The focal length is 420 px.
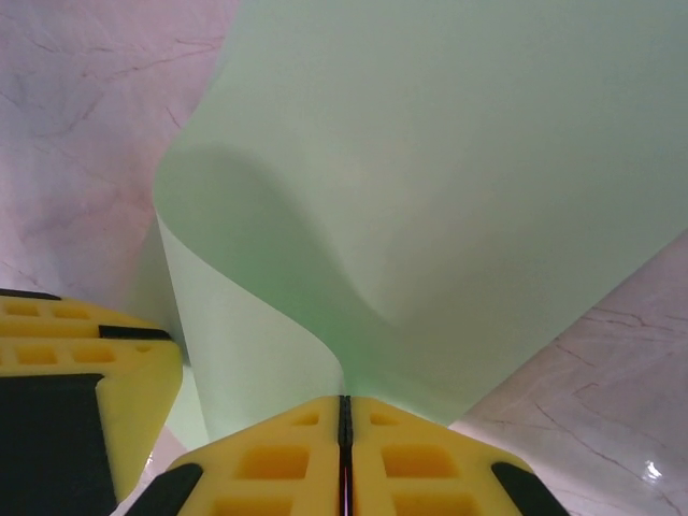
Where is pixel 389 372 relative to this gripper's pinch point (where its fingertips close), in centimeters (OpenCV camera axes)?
(1.1, -0.8, 1.0)

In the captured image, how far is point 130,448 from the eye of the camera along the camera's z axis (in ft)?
0.345

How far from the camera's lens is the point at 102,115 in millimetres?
127

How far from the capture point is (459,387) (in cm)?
9.6

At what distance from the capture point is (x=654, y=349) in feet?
0.253

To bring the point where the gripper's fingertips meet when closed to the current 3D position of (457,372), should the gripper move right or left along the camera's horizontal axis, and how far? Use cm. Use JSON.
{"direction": "right", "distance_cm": 2.5}

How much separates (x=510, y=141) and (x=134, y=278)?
12.0cm

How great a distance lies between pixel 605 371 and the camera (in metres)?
0.082

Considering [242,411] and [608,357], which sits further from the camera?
[242,411]

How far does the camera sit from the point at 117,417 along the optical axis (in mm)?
99

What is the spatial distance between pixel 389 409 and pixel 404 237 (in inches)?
1.42

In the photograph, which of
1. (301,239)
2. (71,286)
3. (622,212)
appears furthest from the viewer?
(71,286)

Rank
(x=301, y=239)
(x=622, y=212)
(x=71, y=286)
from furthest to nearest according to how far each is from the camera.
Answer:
(x=71, y=286) → (x=301, y=239) → (x=622, y=212)

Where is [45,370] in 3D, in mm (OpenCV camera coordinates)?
(-65, 24, 92)

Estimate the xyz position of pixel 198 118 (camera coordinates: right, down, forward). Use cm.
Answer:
(-3.7, -3.7, 11.1)

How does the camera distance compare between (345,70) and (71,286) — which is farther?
(71,286)

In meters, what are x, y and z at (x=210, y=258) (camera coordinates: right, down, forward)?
(-0.037, 0.000, 0.120)

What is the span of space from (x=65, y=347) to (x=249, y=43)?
0.286 ft

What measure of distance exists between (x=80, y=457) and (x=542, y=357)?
0.104 m

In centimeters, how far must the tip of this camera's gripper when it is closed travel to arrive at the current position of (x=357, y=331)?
2.1

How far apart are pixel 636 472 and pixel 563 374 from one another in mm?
24

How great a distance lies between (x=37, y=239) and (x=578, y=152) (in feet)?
0.593

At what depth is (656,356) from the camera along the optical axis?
3.04 inches

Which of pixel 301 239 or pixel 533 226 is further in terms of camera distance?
pixel 301 239

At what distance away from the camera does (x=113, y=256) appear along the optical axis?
0.466ft

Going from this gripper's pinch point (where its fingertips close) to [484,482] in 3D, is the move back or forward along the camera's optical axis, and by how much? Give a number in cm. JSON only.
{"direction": "back", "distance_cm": 3.5}

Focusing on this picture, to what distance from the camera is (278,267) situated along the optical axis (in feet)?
0.359
